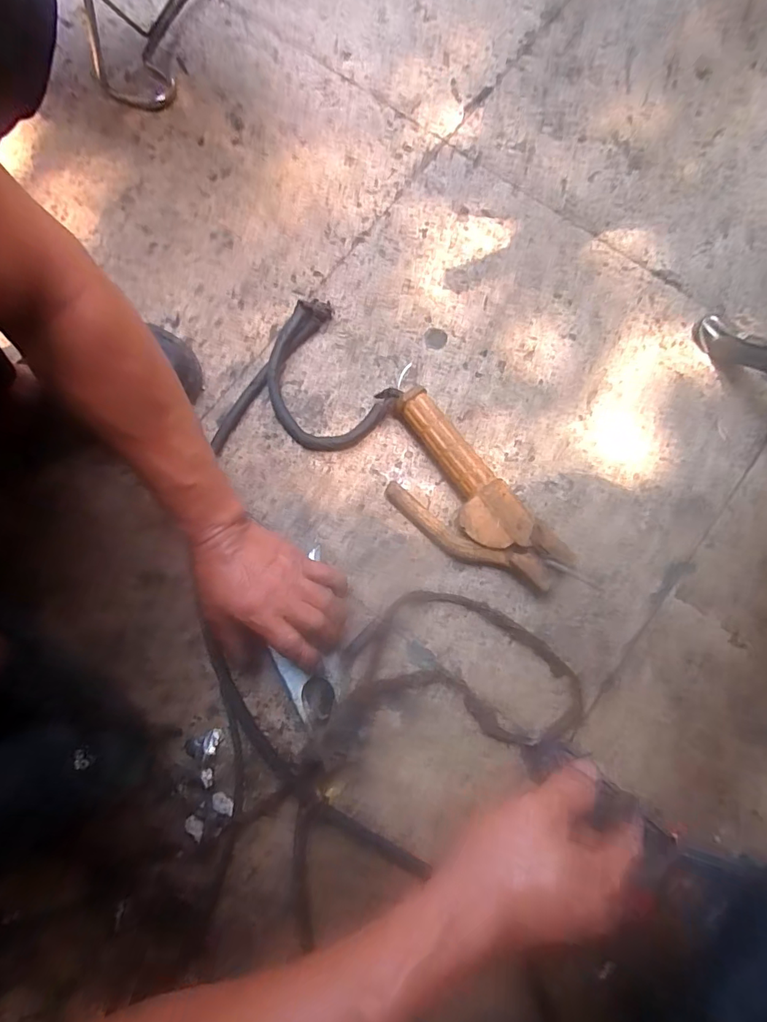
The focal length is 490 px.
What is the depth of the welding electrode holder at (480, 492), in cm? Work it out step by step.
Endpoints: (378, 394), (552, 586)
Real size ≈ 26.0 cm
Size in the image = √((552 - 378)² + (586 - 394)²) = 259 px
Distance = focal length · real size / size in the image = 490 · 26.0 / 259 = 49.2 cm
